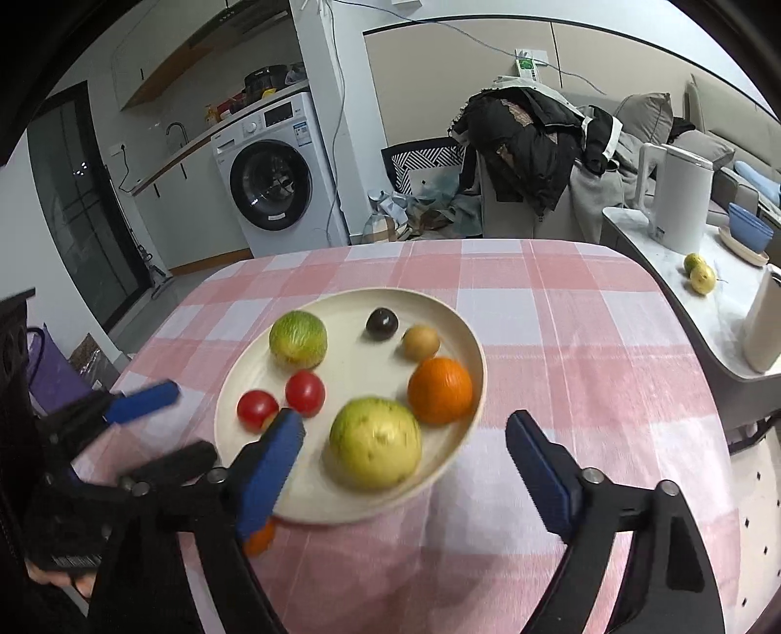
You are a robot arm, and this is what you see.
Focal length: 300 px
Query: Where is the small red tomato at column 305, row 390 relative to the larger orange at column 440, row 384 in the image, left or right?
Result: left
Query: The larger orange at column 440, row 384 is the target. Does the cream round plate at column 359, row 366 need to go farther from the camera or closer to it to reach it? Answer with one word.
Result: closer
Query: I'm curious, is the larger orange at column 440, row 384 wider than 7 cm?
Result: no
